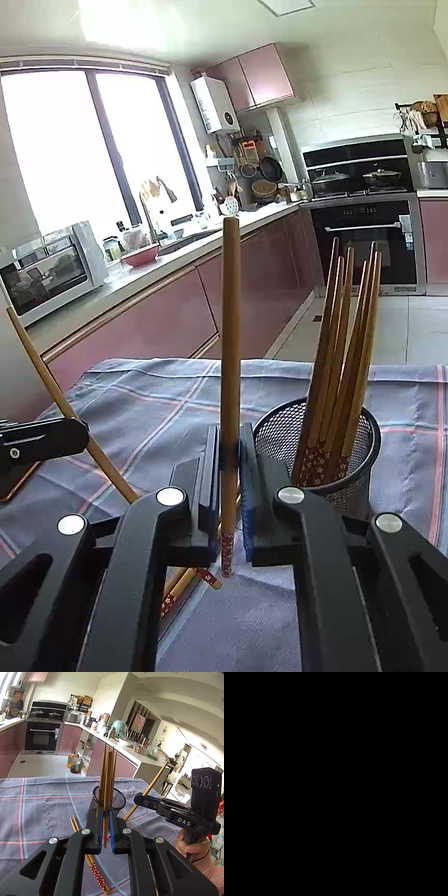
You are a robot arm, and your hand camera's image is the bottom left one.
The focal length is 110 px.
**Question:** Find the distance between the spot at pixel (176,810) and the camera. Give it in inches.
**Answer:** Approximately 5.4 in.

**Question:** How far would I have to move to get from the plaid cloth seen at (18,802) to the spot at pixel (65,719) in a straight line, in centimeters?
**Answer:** approx 250.9 cm

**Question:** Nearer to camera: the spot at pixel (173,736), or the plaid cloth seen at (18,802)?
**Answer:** The plaid cloth seen at (18,802) is closest.

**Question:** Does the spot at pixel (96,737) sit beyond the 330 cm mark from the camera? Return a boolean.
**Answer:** False

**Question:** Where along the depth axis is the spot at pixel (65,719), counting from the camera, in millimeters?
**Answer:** Maybe 1999 mm.

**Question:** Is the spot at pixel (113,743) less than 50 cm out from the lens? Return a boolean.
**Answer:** False

